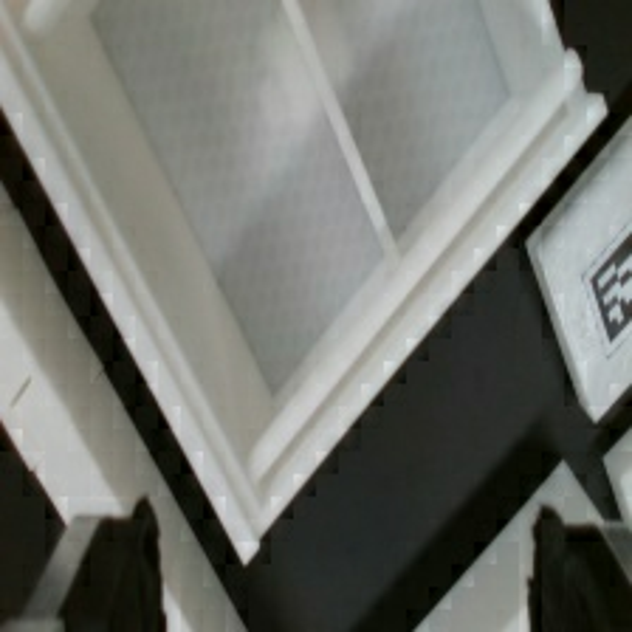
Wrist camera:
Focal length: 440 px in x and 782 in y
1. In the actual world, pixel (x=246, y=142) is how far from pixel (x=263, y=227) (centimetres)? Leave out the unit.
2.1
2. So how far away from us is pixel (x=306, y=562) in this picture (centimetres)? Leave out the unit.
21.6
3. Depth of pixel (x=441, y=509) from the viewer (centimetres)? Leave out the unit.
21.4
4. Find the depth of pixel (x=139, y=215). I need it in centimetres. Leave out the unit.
14.9
